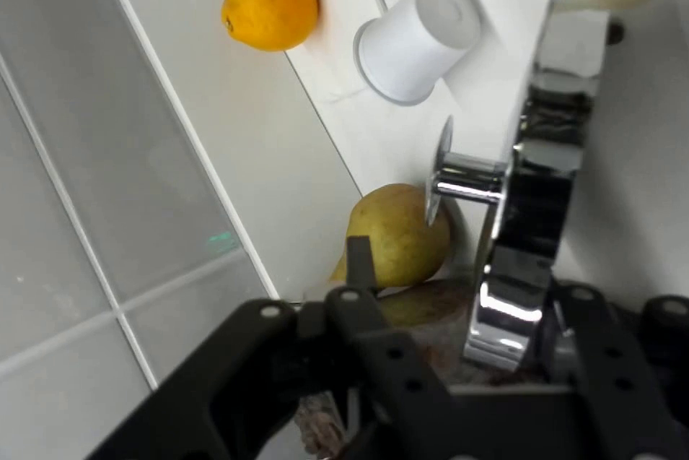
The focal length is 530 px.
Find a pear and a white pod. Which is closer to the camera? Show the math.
Pear: pixel (402, 235), depth ~ 31.9 cm
White pod: pixel (417, 45), depth ~ 24.0 cm
Compare the depths: 24.0 < 31.9
Closer to the camera: white pod
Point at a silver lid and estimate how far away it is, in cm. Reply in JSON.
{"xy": [533, 185], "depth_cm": 12.7}
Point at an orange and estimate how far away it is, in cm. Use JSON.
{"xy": [272, 1], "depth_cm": 34.0}
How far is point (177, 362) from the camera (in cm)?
38.7
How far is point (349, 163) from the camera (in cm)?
43.6
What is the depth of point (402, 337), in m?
0.10
